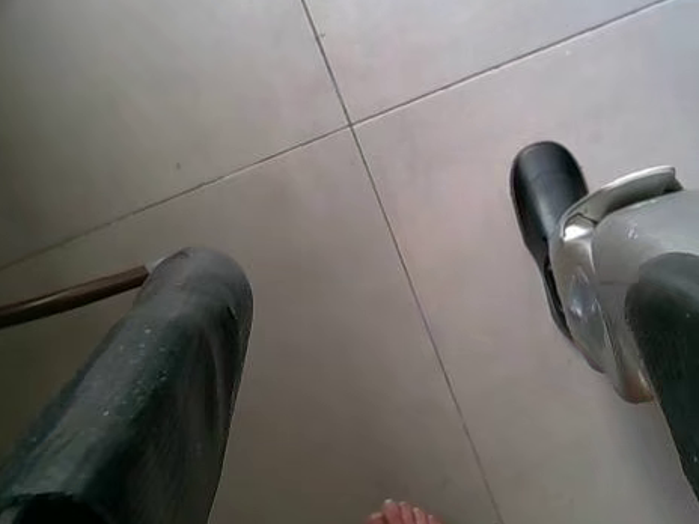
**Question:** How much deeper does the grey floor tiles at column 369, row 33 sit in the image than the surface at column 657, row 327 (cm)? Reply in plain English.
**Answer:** About 52.9 cm.

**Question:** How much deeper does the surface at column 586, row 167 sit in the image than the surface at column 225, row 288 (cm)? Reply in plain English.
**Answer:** About 50.5 cm.

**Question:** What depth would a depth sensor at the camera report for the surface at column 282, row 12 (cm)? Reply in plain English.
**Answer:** The camera is 62.9 cm from the surface at column 282, row 12.

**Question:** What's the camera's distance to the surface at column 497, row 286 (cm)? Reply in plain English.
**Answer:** Looks like 64.0 cm.

